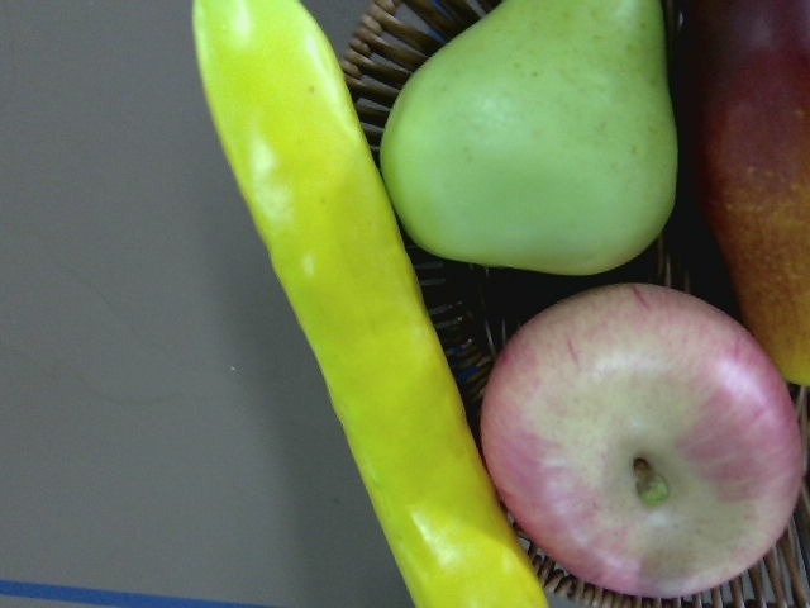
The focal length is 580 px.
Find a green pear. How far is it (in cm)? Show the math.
Position in the image: (532, 141)
Endpoints: (382, 138), (676, 138)
Span in pixels = 676 - 382 = 294 px
Actual span ≈ 7.0 cm
Distance = focal length · actual span / span in pixels = 580 · 7.0 / 294 = 13.8 cm
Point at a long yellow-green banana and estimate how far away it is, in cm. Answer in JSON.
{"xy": [356, 343], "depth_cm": 15.4}
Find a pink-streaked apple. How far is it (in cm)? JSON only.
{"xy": [633, 443], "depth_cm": 14.1}
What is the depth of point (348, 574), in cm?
26.9
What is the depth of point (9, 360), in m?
0.276
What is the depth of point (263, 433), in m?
0.258
